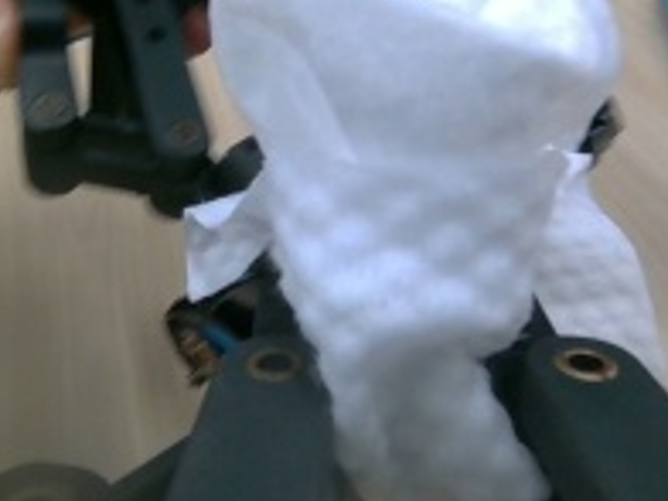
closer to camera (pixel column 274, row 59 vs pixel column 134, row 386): Pixel column 274, row 59.
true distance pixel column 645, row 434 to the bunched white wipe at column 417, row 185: 3.0 cm.
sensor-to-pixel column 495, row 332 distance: 7.4 cm.
